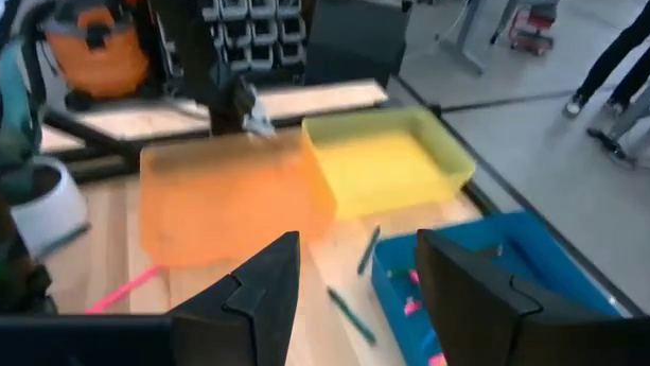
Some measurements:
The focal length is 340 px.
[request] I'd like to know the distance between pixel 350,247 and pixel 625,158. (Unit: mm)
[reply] approximately 2567 millimetres
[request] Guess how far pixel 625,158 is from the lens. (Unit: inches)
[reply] approximately 86.7 inches
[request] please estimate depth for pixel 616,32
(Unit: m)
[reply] approximately 3.980 metres
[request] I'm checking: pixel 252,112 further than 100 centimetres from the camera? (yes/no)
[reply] no
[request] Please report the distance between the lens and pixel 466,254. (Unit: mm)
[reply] approximately 86 millimetres
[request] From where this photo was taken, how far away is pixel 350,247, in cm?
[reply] approximately 49.9 centimetres
